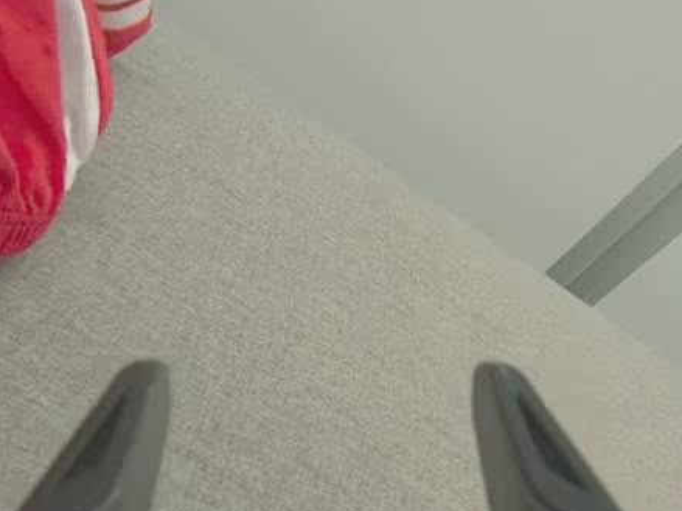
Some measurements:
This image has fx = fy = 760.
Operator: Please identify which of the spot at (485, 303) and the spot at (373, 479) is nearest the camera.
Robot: the spot at (373, 479)
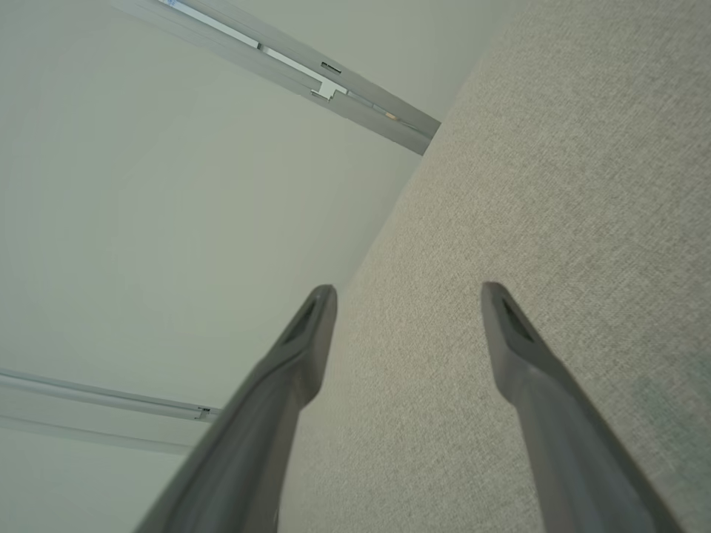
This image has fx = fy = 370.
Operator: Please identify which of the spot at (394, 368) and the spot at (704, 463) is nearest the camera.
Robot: the spot at (704, 463)
